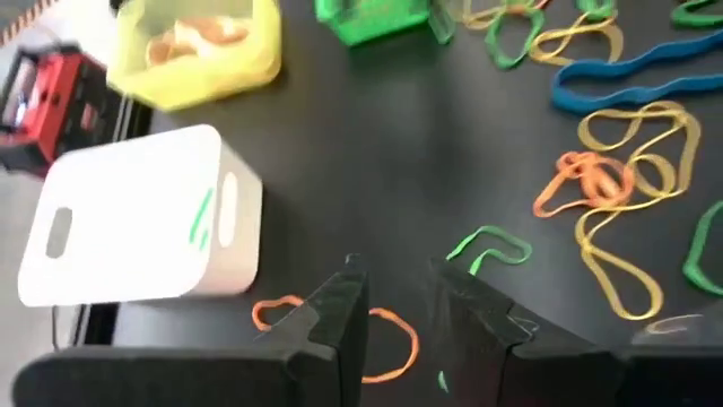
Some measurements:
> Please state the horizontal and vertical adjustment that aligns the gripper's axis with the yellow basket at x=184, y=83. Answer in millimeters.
left 211 millimeters, then up 47 millimeters
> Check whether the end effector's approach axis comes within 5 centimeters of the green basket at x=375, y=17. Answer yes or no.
no
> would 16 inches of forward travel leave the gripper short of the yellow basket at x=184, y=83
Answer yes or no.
no
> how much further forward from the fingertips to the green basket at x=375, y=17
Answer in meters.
about 0.31 meters
